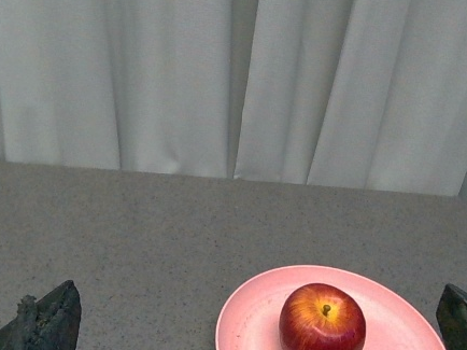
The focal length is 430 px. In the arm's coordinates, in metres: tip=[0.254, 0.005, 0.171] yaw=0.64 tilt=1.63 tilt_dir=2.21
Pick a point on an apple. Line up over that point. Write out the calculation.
Apple: pixel (322, 327)
Going straight down, the gripper lands: below the picture
Offset right in the picture ≈ 0.090 m
Offset up in the picture ≈ 0.213 m
Picture right, in the arm's axes = (cos(yaw), sin(yaw)) = (cos(0.64), sin(0.64)) = (0.802, 0.597)
Picture up, in the arm's axes = (-sin(yaw), cos(yaw)) = (-0.597, 0.802)
Move = offset right × picture right + offset up × picture up = 0.090 × (0.802, 0.597) + 0.213 × (-0.597, 0.802) = (-0.055, 0.225) m
Goal = tip + move = (0.254, 0.005) + (-0.055, 0.225) = (0.199, 0.230) m
Distance to move = √((-0.055)² + 0.225²) = 0.232 m
Lined up to begin with (within 0.02 m)? 0.232 ≥ 0.02, so no
